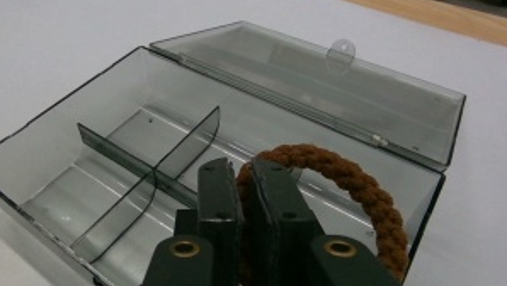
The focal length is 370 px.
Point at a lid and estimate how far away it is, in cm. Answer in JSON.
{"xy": [397, 111], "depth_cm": 24.8}
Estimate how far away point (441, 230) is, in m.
0.192
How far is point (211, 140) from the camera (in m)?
0.232
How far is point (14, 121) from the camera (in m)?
0.255
